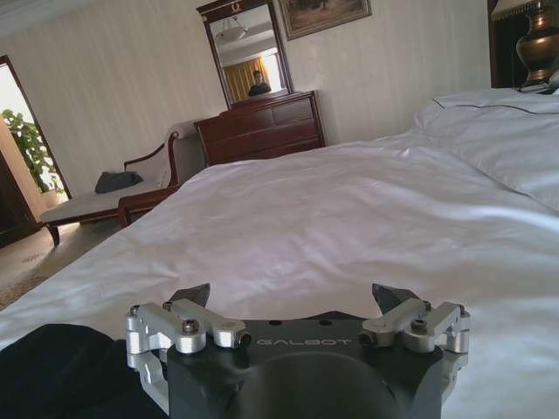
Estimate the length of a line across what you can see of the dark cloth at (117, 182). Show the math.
Physical size ≈ 42.8 cm
Edge pixels: (97, 182), (138, 182)
Size in the image = 138 - 97 = 41 px
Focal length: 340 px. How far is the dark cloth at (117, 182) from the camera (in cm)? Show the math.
Distance = focal length * physical size / size in the image = 340 * 42.8 / 41 = 354.9 cm
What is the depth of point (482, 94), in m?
1.31
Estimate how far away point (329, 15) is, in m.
3.12
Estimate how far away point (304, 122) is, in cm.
305.1
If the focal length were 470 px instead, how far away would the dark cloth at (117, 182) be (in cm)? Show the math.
Distance = focal length * physical size / size in the image = 470 * 42.8 / 41 = 490.6 cm
